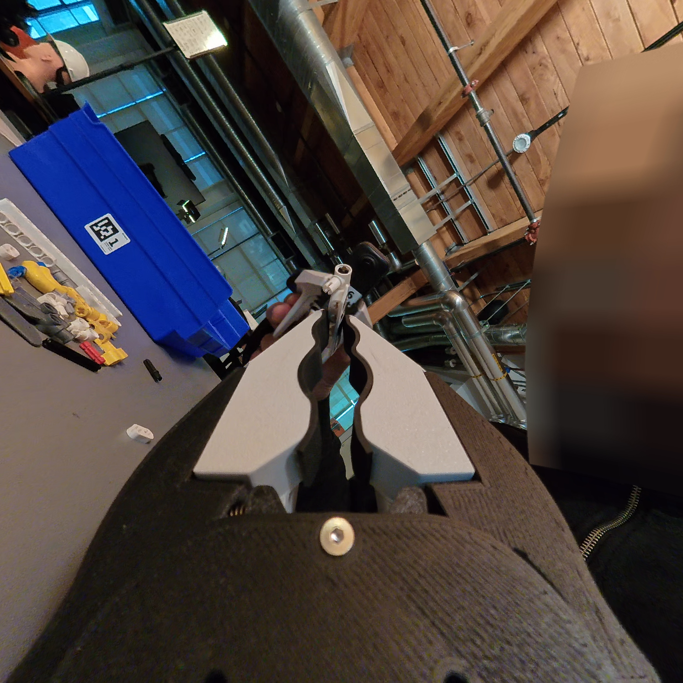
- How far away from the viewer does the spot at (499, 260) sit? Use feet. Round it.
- 10 ft
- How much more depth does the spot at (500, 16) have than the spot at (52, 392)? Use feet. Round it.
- 5 ft
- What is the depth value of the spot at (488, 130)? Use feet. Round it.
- 6 ft
